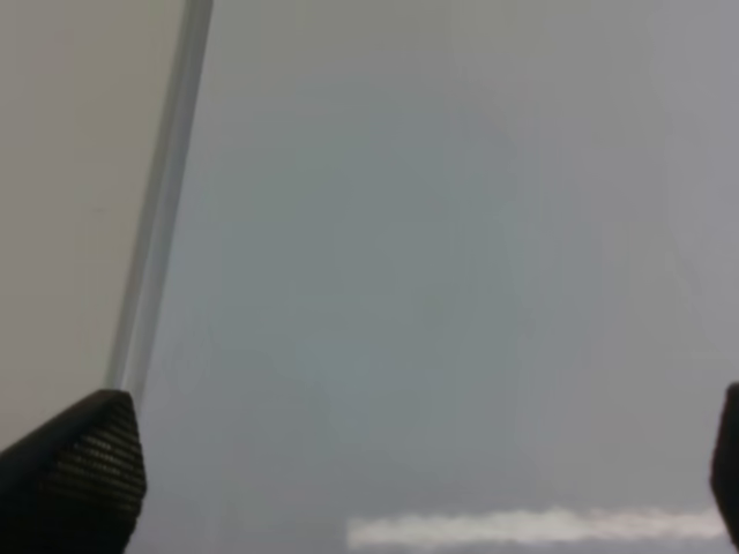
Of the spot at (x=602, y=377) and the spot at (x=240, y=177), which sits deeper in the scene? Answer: The spot at (x=240, y=177)
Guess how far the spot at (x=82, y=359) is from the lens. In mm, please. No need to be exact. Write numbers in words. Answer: Two hundred ninety-nine millimetres
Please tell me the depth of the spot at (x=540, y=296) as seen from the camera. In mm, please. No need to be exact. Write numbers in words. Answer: Two hundred eighty-nine millimetres
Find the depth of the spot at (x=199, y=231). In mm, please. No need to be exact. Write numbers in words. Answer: Three hundred eighteen millimetres
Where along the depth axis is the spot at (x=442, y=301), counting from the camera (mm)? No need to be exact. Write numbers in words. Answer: Two hundred ninety-two millimetres
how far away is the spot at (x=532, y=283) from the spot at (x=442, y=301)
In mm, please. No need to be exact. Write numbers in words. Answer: Thirty-eight millimetres
